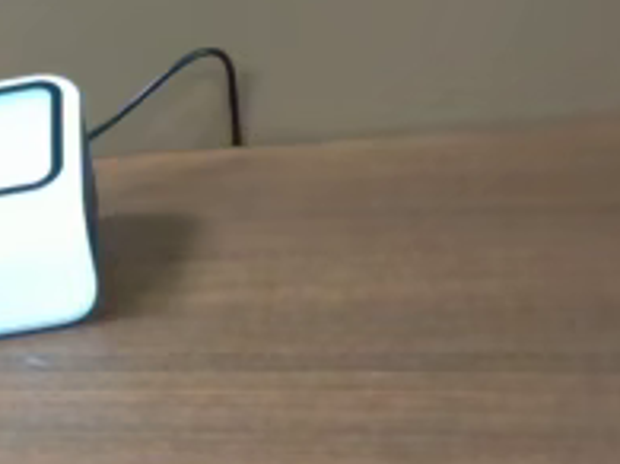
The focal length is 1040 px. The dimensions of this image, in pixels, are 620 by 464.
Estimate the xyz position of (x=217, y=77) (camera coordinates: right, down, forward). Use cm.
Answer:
(-5.7, -9.3, 61.7)

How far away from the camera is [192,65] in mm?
614

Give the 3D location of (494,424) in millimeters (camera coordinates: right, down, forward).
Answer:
(65, 70, 391)

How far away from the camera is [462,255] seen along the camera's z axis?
49.8 centimetres

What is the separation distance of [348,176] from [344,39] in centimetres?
8.0

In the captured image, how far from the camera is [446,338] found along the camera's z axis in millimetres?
440

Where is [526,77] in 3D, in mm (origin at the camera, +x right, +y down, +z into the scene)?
(118, -87, 601)

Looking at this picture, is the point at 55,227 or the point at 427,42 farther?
the point at 427,42

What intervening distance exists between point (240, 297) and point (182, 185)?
0.135 m

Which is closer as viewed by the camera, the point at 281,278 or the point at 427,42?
the point at 281,278

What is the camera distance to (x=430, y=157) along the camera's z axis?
1.956 feet

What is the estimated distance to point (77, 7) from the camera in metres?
0.602

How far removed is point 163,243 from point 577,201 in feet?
0.684

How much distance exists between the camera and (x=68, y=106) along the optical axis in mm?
509

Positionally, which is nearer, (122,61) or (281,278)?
(281,278)

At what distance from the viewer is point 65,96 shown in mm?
515

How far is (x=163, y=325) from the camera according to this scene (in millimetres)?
473

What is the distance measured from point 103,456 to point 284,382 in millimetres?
79

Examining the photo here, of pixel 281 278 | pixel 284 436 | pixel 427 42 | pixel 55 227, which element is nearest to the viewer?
pixel 284 436

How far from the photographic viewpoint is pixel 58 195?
46.5 cm

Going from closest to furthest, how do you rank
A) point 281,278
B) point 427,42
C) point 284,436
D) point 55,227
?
point 284,436, point 55,227, point 281,278, point 427,42

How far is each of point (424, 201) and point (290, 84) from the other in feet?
0.392

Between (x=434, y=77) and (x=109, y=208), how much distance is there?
0.200 meters
